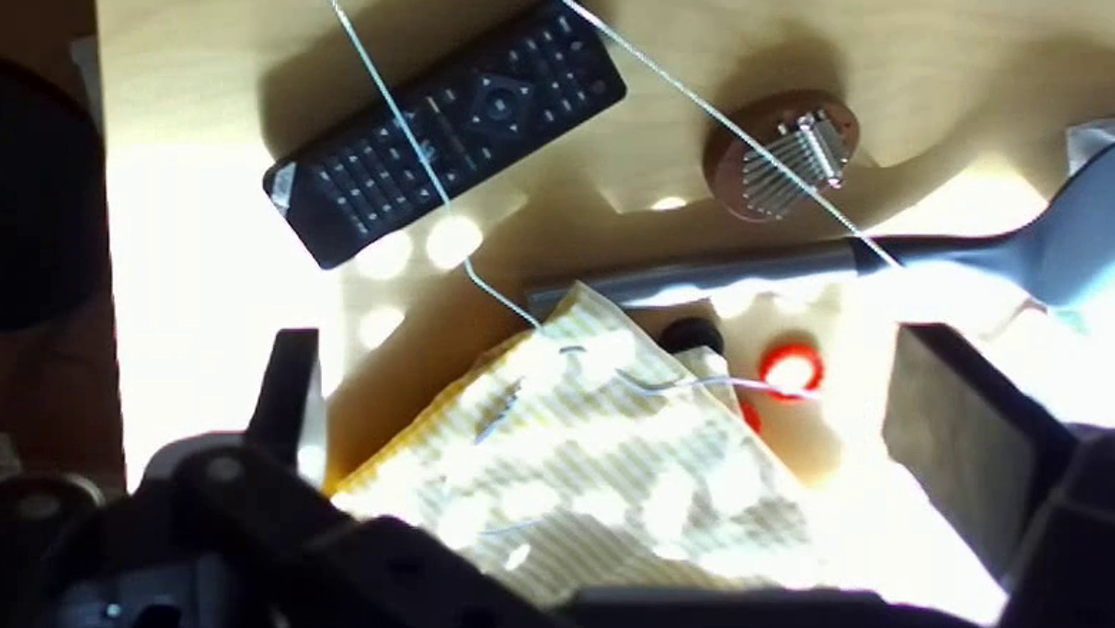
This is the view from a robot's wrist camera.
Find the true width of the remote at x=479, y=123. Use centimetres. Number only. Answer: 5.5
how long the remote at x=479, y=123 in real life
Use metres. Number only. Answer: 0.158
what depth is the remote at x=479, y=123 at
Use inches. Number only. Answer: 18.0
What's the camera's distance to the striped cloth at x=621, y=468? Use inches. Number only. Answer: 20.5
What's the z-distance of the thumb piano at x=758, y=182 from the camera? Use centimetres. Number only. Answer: 47.4
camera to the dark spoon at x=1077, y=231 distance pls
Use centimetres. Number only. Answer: 46.5
